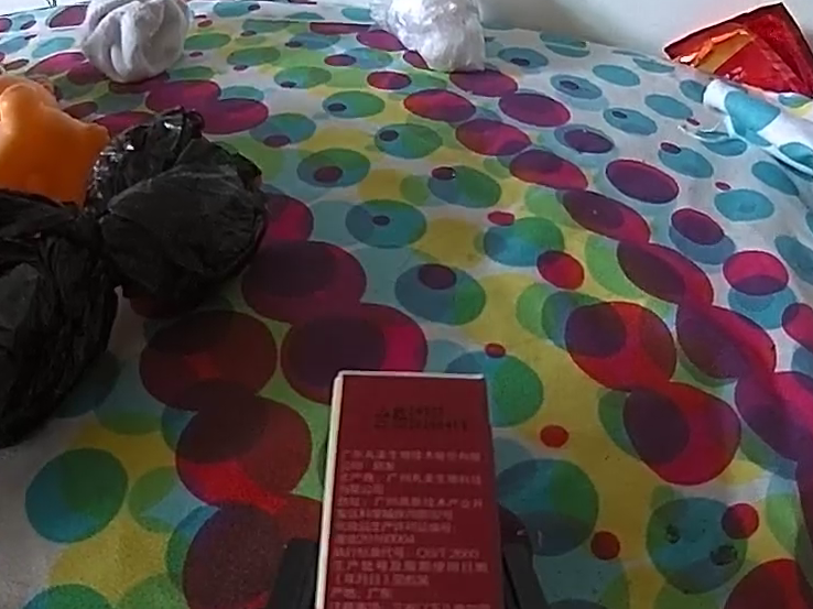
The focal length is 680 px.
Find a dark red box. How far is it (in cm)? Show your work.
Location: (411, 548)
Opposite edges: (318, 555), (501, 555)
Apparent span = 501 - 318 = 183 px
Real span: about 2.8 cm
Depth = focal length * real span / apparent span = 680 * 2.8 / 183 = 10.4 cm
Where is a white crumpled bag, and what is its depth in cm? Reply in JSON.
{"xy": [436, 9], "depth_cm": 26.1}
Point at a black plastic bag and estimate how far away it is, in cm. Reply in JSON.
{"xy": [62, 273], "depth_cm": 13.5}
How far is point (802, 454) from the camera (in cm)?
15.1
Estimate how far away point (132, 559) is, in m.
0.128
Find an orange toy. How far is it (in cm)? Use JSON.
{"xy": [7, 141], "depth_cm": 15.2}
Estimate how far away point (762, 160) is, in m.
0.254
